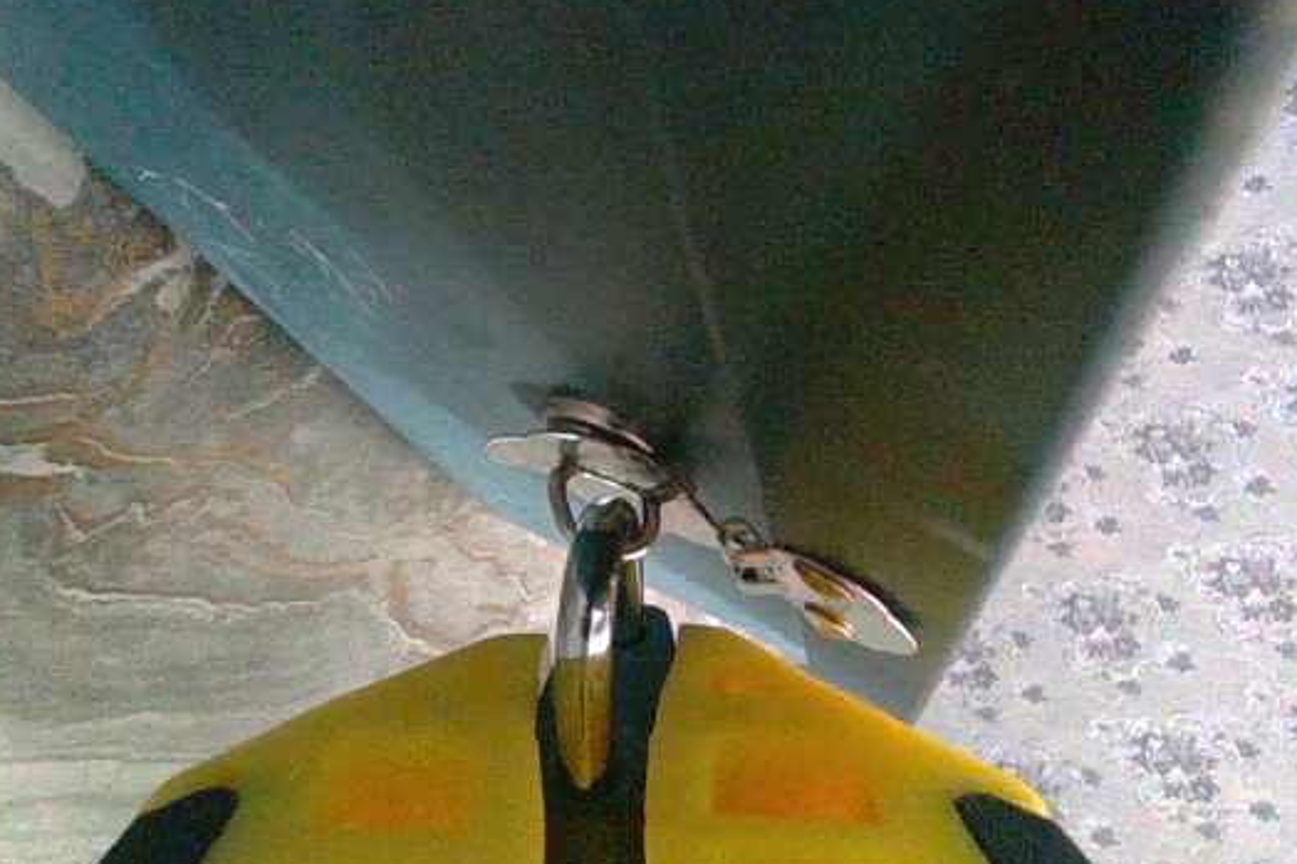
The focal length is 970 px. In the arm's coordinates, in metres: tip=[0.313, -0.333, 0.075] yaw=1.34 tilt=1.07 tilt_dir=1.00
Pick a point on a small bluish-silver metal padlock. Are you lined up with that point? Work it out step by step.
Small bluish-silver metal padlock: at (585, 672)
Spot straight below the gripper: (178, 457)
Offset right in the picture ≈ -0.008 m (as if seen from straight overhead; perspective puts the point's pixel right of the landing spot)
Offset up in the picture ≈ 0.020 m (as if seen from straight overhead; perspective puts the point's pixel below the landing spot)
Picture right, in the arm's axes = (cos(yaw), sin(yaw)) = (cos(1.34), sin(1.34)) = (0.229, 0.973)
Picture up, in the arm's axes = (-sin(yaw), cos(yaw)) = (-0.973, 0.229)
Move = offset right · picture right + offset up · picture up = -0.008 · (0.229, 0.973) + 0.020 · (-0.973, 0.229) = (-0.021, -0.003) m
Goal = tip + move = (0.313, -0.333) + (-0.021, -0.003) = (0.292, -0.336) m
Distance to move = √((-0.021)² + (-0.003)²) = 0.021 m
Lined up (within 0.02 m)? 0.021 ≥ 0.02, so no
